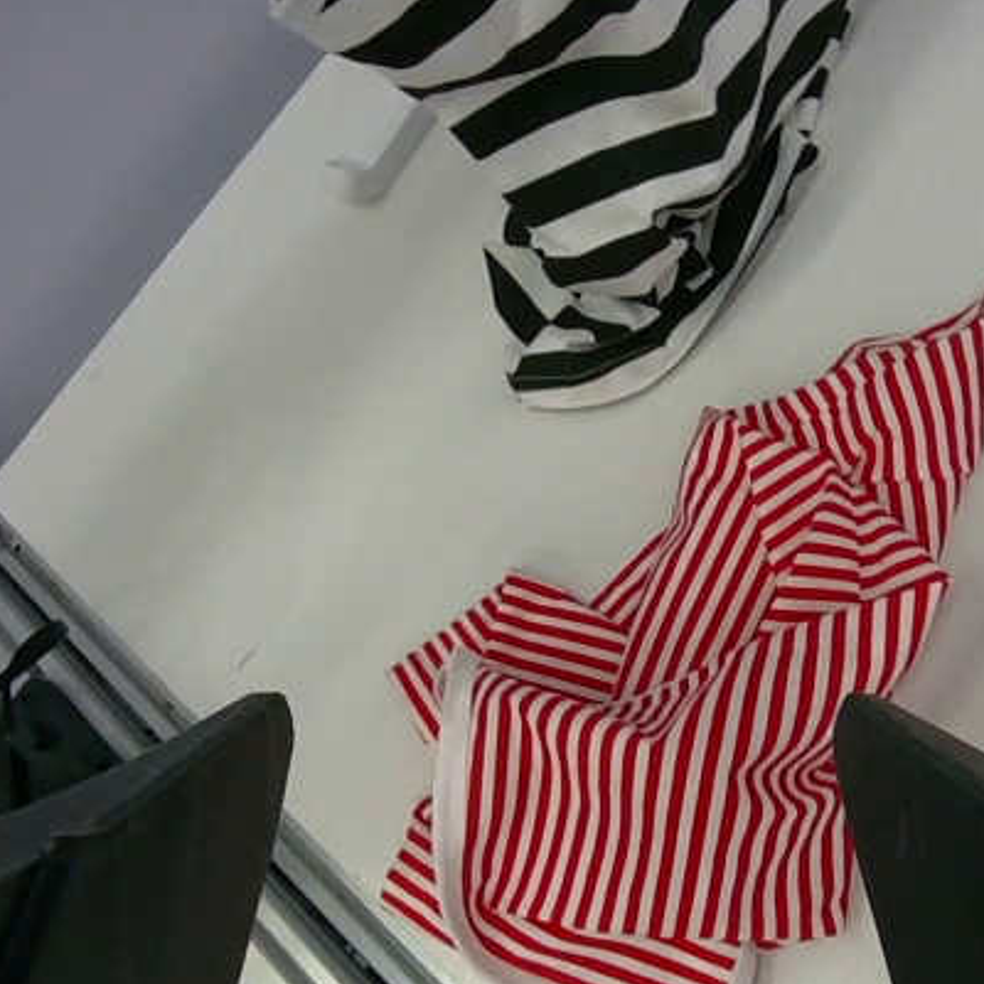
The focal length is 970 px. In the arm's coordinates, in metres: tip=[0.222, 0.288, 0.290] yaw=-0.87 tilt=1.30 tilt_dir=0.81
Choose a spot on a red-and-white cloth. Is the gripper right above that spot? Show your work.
Red-and-white cloth: at (628, 827)
Spot straight below the gripper: (812, 887)
Offset right in the picture ≈ -0.058 m
Offset up in the picture ≈ 0.020 m
Picture right, in the arm's axes = (cos(yaw), sin(yaw)) = (cos(-0.87), sin(-0.87)) = (0.645, -0.764)
Picture up, in the arm's axes = (-sin(yaw), cos(yaw)) = (0.764, 0.645)
Move = offset right · picture right + offset up · picture up = -0.058 · (0.645, -0.764) + 0.020 · (0.764, 0.645) = (-0.022, 0.057) m
New position = tip + move = (0.222, 0.288) + (-0.022, 0.057) = (0.200, 0.345) m
Distance to move = √((-0.022)² + 0.057²) = 0.061 m
Lined up (within 0.02 m)? 0.061 ≥ 0.02, so no
